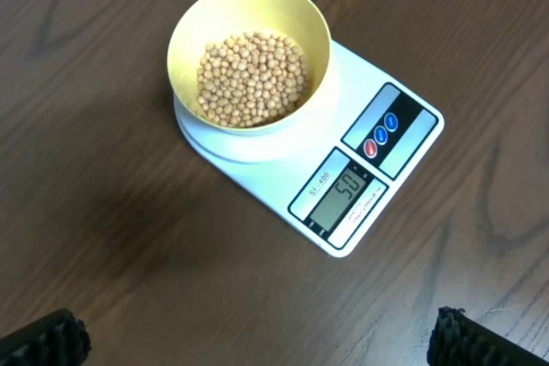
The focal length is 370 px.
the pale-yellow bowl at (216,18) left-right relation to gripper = left
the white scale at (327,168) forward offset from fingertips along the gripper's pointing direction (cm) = 21.5
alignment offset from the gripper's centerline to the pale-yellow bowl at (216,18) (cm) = left: 3.5, up: 7.6
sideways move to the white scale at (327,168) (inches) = right: 2.2
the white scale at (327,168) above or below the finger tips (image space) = above
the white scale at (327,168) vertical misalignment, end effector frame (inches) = down: 1.4
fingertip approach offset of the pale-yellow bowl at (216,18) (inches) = 10.0
